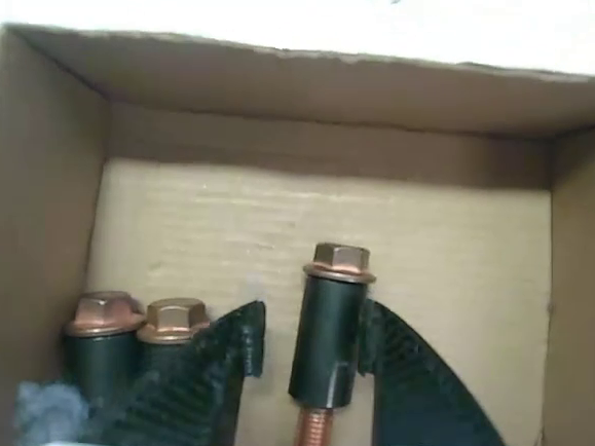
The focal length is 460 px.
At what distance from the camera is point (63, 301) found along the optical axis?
119 mm

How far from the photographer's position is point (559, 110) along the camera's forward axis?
0.12 meters

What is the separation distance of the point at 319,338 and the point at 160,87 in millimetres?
78

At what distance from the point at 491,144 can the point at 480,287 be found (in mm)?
45

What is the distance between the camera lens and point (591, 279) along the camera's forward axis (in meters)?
0.12

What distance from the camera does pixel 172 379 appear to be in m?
0.09

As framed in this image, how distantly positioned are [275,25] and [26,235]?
0.230ft

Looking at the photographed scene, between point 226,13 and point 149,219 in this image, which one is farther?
point 149,219

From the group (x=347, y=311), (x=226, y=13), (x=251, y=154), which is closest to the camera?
(x=226, y=13)

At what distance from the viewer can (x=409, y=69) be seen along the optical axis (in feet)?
0.33

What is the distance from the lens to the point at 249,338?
112mm

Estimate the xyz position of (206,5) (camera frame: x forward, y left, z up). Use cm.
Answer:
(9.7, 1.9, 4.5)

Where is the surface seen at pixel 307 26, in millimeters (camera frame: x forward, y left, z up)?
(98, -2, 41)

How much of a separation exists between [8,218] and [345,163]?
0.294 ft

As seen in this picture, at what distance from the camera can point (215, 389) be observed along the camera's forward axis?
0.09 meters

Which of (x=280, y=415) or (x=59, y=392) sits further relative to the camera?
(x=280, y=415)

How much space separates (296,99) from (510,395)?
11.0 centimetres

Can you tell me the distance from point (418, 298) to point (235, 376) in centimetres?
6.6

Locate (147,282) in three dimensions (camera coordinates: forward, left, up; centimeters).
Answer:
(13.9, 4.5, -1.8)

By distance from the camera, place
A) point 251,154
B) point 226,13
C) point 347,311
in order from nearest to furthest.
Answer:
point 226,13
point 347,311
point 251,154

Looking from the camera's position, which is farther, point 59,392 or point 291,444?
point 291,444

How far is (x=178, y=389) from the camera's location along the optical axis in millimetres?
90

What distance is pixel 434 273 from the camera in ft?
0.47
